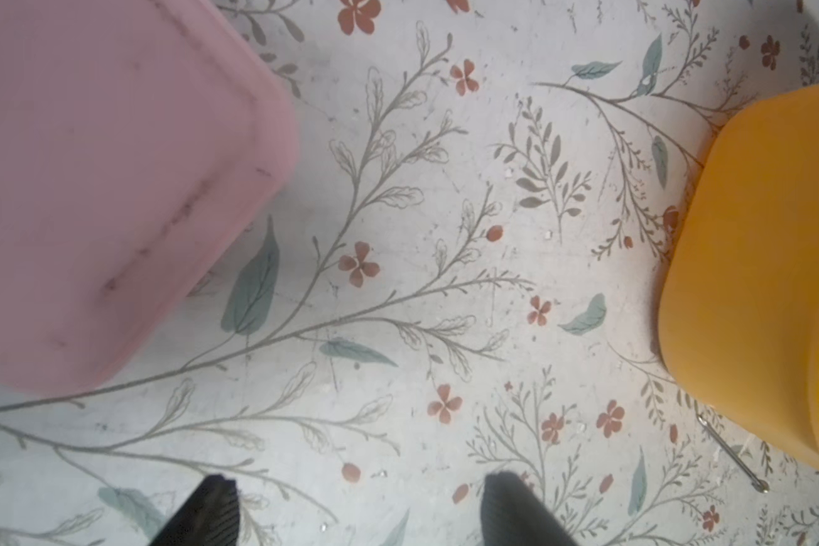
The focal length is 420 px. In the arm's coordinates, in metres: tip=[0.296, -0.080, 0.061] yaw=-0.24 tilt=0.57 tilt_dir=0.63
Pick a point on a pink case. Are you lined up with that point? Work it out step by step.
Pink case: at (26, 129)
Spot straight below the gripper: (298, 412)
Error right in the image ≈ -0.064 m
Error up in the image ≈ 0.075 m
Image right, in the arm's axes = (cos(yaw), sin(yaw)) = (cos(-0.24), sin(-0.24)) = (0.971, -0.238)
Image up, in the arm's axes = (-sin(yaw), cos(yaw)) = (0.238, 0.971)
Move = error right × image right + error up × image up = -0.064 × (0.971, -0.238) + 0.075 × (0.238, 0.971) = (-0.044, 0.088) m
Target = tip + move = (0.296, -0.080) + (-0.044, 0.088) = (0.252, 0.008) m
Distance to move = √((-0.044)² + 0.088²) = 0.098 m
Lined up (within 0.02 m)? 0.098 ≥ 0.02, so no
